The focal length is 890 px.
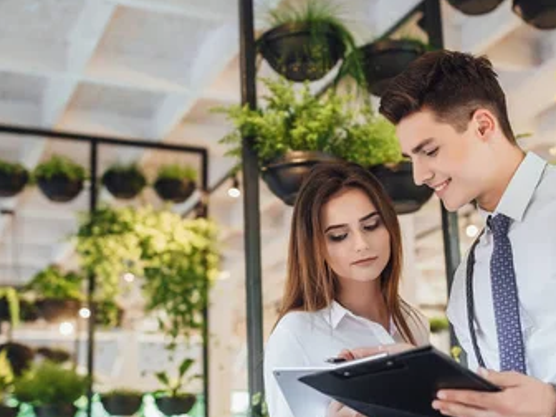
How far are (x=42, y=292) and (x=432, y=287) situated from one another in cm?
864

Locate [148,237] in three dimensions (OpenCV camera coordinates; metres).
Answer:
(-0.97, 0.22, 6.65)

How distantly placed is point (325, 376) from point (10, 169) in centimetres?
558

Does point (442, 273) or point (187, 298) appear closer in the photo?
point (187, 298)

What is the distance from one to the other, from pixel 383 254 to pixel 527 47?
442cm

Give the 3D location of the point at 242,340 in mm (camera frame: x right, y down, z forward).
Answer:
(-532, 1968, 13198)

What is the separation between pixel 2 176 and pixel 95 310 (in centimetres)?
118

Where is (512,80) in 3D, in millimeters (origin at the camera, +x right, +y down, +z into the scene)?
(1695, -927, 6414)

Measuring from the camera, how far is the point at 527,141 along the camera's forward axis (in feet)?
24.2

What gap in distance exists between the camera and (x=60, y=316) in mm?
6849

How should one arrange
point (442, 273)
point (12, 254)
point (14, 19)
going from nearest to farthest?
point (14, 19)
point (12, 254)
point (442, 273)

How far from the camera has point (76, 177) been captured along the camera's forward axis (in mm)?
6792

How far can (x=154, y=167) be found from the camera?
8068 mm

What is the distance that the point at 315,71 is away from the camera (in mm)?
3652

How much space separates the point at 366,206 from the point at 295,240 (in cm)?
19

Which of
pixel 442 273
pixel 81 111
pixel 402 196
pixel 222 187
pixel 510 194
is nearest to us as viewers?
pixel 510 194

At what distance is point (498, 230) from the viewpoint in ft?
5.44

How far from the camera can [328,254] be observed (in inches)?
81.1

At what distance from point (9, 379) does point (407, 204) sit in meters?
4.26

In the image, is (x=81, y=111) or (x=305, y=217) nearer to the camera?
(x=305, y=217)

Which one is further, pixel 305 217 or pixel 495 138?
pixel 305 217

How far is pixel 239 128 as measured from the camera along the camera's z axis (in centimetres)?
346

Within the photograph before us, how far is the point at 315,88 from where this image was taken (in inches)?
251
